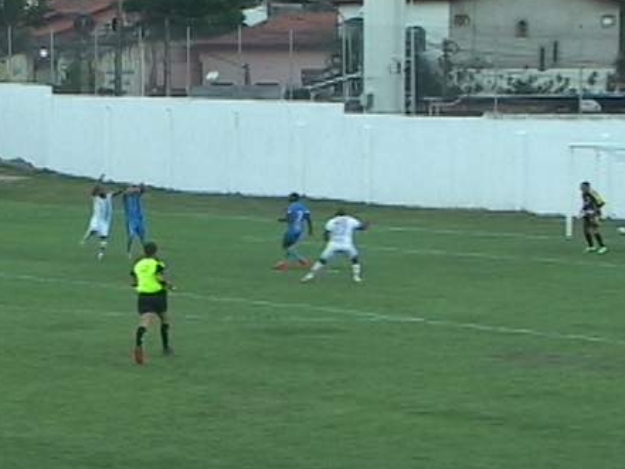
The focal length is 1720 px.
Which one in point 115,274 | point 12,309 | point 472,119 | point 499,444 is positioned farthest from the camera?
point 472,119

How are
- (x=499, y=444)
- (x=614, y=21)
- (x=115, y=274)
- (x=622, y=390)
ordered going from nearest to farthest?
1. (x=499, y=444)
2. (x=622, y=390)
3. (x=115, y=274)
4. (x=614, y=21)

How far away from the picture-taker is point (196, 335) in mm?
26323

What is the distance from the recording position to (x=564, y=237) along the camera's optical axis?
1641 inches

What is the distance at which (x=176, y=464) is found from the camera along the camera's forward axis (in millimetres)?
17030

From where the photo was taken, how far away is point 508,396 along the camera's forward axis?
2097cm

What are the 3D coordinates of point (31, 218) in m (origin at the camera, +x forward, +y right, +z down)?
(49.07, -8.03, -0.44)

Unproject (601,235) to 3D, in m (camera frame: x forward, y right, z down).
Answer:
(41.17, 6.87, 0.03)

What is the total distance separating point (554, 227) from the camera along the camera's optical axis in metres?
44.7

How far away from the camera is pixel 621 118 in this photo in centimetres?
4850

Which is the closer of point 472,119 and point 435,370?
point 435,370

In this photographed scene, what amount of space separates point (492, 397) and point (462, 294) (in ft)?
34.3

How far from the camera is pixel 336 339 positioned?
25.8 m

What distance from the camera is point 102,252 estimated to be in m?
38.1

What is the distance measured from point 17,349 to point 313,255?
1416cm

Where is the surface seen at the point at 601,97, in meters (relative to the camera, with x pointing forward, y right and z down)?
(55.60, 9.28, -4.42)

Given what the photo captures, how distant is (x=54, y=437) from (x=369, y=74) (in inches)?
1619

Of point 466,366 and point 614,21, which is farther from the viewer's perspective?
point 614,21

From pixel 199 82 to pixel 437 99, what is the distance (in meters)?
18.5

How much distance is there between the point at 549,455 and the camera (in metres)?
17.4

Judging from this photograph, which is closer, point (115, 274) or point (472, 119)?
point (115, 274)

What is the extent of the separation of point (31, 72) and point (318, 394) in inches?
2303

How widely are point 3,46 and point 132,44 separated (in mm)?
7836
